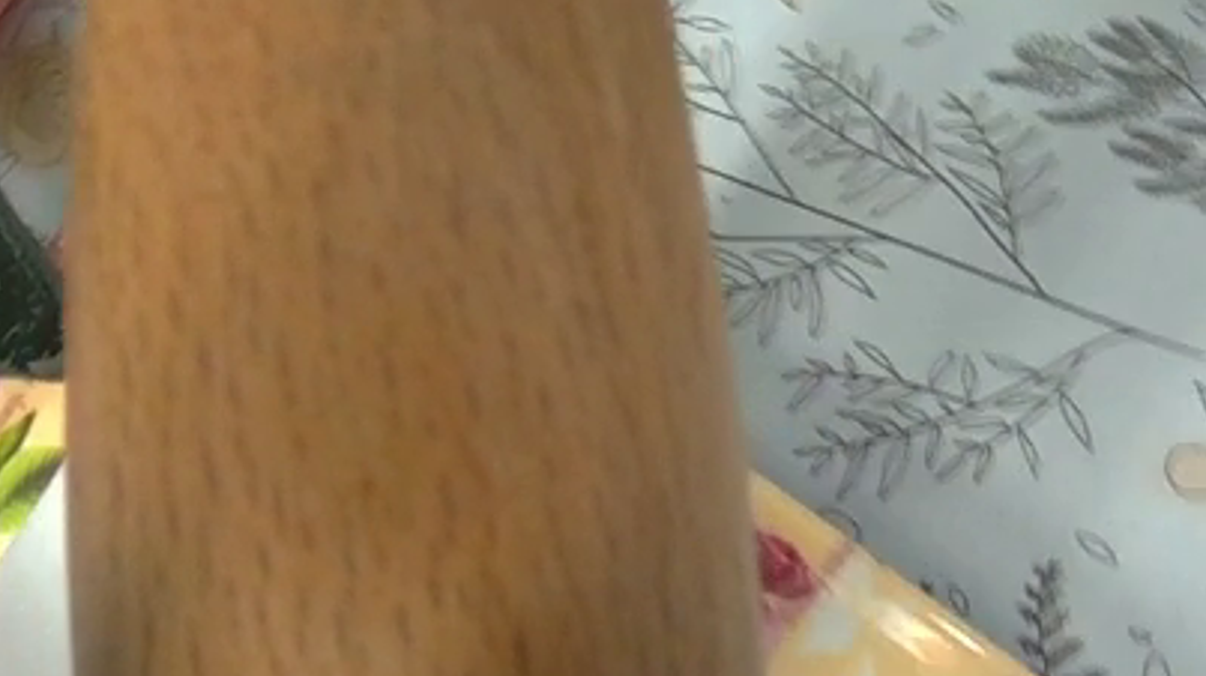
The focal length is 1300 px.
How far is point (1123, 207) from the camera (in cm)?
21.0
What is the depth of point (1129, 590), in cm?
20.4
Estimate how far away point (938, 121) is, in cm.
21.9
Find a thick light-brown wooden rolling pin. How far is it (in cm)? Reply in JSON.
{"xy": [414, 545], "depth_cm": 5.3}
